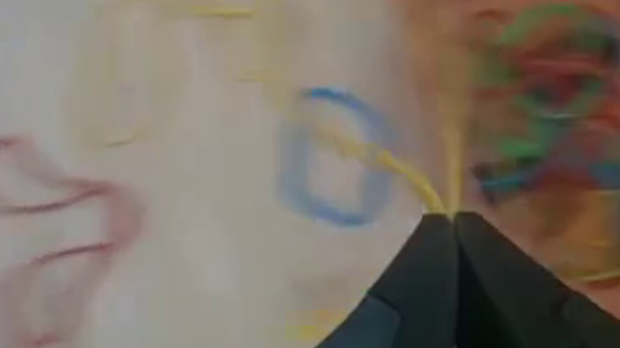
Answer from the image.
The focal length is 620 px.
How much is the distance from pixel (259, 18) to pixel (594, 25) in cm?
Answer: 16.9 cm
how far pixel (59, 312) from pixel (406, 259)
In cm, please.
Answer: 23.9 cm
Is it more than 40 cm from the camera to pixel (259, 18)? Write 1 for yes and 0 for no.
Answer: 0
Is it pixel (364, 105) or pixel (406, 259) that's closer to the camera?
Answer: pixel (406, 259)
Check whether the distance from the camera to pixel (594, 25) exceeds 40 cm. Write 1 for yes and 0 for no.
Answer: 0
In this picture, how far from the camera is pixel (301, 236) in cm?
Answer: 29.0 cm
